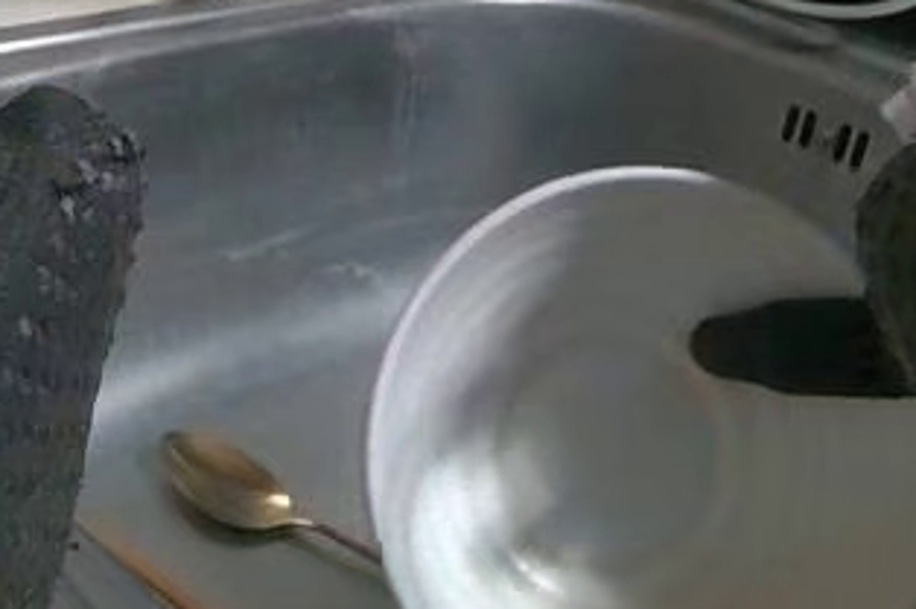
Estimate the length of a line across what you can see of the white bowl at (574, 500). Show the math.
Real size ≈ 12.6 cm
Endpoints: (392, 584), (795, 399)
Apparent size = √((795 − 392)² + (584 − 399)²) = 443 px
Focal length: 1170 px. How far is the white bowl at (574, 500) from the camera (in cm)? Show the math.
Depth = focal length × real size ÷ apparent size = 1170 × 12.6 ÷ 443 = 33.3 cm
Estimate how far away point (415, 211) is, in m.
0.635
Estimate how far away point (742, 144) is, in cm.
61.6
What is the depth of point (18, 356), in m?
0.073
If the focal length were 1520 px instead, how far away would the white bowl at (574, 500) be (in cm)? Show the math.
Depth = focal length × real size ÷ apparent size = 1520 × 12.6 ÷ 443 = 43.2 cm
